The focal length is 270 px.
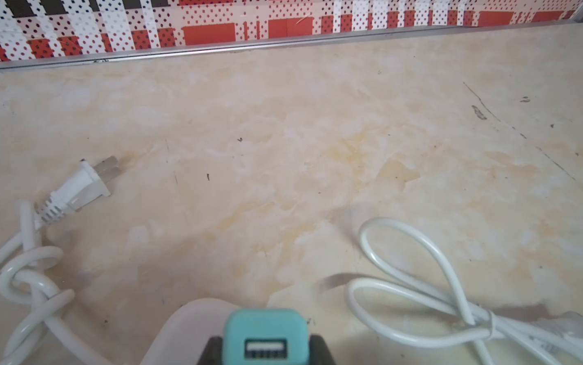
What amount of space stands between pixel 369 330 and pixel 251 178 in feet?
0.43

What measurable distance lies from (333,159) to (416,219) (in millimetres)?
81

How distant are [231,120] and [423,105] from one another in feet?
0.69

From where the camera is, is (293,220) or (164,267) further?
(293,220)

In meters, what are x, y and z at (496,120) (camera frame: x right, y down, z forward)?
(0.218, -0.061, 0.322)

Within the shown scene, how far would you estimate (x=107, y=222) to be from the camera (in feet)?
0.60

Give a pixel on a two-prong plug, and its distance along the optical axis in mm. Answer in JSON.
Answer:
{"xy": [80, 190], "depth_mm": 170}

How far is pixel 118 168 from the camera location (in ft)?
0.69

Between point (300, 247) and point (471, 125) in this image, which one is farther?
point (471, 125)

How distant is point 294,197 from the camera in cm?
22.1

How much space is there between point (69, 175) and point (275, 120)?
0.590 ft

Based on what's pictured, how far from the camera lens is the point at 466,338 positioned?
0.16 m

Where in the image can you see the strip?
(156, 358)

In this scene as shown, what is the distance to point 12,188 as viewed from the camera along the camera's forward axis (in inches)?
7.30

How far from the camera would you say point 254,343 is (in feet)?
0.26

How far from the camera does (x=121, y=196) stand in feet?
0.64

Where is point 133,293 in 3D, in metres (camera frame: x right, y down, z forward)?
(-0.098, 0.065, 0.160)

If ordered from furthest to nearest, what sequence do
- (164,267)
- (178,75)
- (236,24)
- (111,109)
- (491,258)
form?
(236,24), (178,75), (111,109), (491,258), (164,267)

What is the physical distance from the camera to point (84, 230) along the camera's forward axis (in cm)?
17.7
